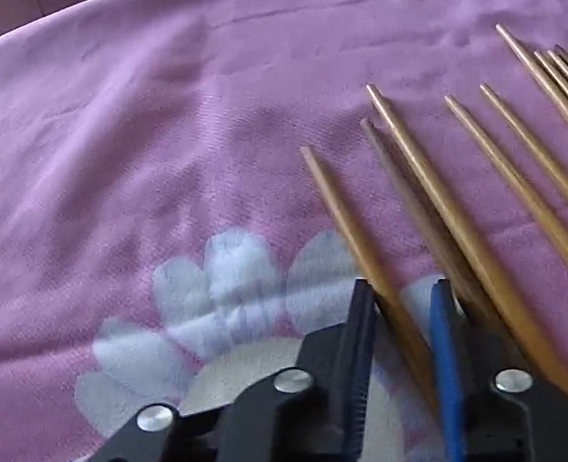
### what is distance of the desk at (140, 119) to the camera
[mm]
190

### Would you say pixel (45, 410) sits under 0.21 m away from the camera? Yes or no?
yes

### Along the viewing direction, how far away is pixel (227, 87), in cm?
19.3

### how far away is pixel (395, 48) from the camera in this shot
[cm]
19.1

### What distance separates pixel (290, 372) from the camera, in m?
0.086

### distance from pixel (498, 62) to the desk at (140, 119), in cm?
16.3

